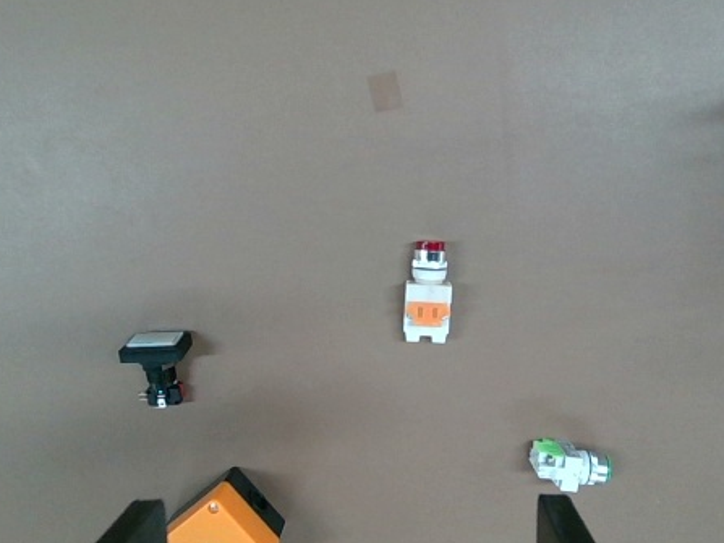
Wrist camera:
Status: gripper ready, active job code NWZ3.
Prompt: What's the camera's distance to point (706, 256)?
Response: 512 millimetres

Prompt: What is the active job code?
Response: The active job code is NWZ3.

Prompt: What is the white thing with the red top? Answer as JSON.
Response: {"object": "what looks like an industrial push button or indicator light"}

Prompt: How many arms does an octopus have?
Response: An octopus has eight arms.

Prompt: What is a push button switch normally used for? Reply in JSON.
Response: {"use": "turning a machine or circuit on or off by pressing"}

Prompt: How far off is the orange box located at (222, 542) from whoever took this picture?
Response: 495 millimetres

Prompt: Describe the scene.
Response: A few small electrical-looking parts lie spread out on a plain grey-brown surface. One is white with an orange panel and a red top, one is black with a grey rectangular face, and one is pale with green parts. An orange and black object and dark gripper tips show at the bottom edge.

